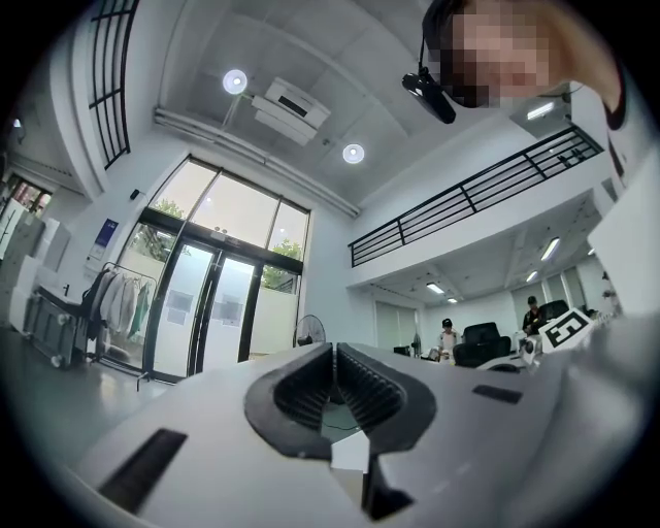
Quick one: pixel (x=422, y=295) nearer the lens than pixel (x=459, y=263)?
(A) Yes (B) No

(B) No

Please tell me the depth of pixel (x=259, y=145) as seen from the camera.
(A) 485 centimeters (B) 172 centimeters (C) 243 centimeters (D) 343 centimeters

(D) 343 centimeters

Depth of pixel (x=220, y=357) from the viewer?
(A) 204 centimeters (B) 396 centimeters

(A) 204 centimeters

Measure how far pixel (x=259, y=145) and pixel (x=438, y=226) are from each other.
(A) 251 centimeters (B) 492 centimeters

(B) 492 centimeters

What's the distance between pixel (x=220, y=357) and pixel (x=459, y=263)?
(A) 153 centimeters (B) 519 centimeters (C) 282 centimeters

(B) 519 centimeters

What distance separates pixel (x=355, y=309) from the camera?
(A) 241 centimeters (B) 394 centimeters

(B) 394 centimeters

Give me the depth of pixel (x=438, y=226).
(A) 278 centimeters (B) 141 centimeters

(A) 278 centimeters

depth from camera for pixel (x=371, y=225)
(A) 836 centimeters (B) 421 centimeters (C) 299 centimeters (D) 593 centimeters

(B) 421 centimeters

